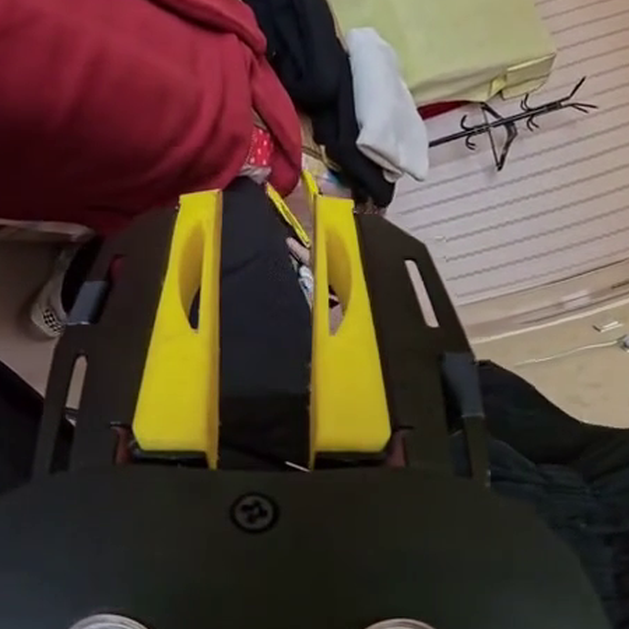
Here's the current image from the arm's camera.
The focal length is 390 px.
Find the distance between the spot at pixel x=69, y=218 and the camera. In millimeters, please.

Somewhere near 469 mm.

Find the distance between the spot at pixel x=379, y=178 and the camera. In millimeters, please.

Somewhere near 869 mm.

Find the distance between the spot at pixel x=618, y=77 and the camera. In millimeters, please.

Somewhere near 1932 mm.

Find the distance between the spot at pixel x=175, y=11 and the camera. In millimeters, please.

Somewhere near 334 mm.

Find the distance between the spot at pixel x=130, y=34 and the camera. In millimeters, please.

Somewhere near 274 mm.

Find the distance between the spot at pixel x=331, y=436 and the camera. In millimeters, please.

Somewhere near 72 mm.

